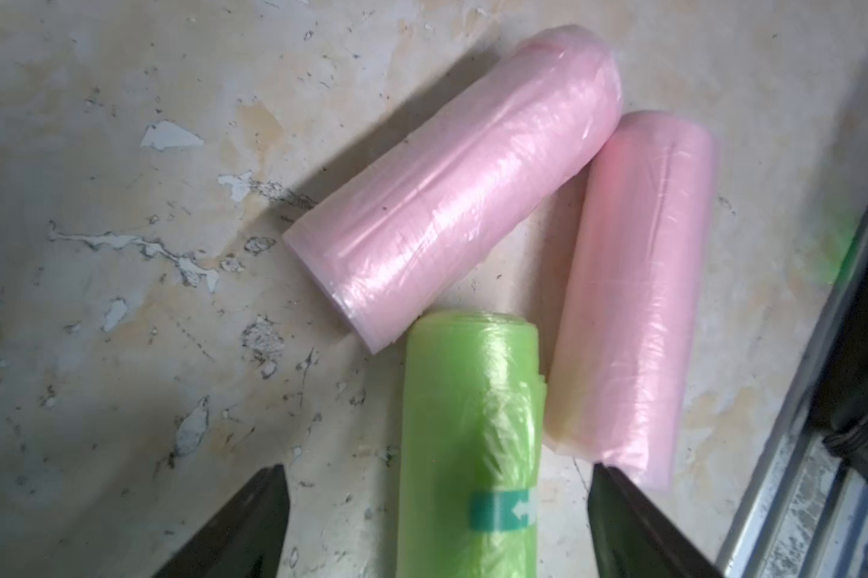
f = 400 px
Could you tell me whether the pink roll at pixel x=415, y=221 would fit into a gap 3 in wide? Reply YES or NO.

YES

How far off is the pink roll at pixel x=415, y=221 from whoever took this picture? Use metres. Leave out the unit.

0.128

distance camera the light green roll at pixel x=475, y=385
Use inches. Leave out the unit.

5.0

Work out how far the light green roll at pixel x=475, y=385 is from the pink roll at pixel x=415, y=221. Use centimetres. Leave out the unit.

5.3

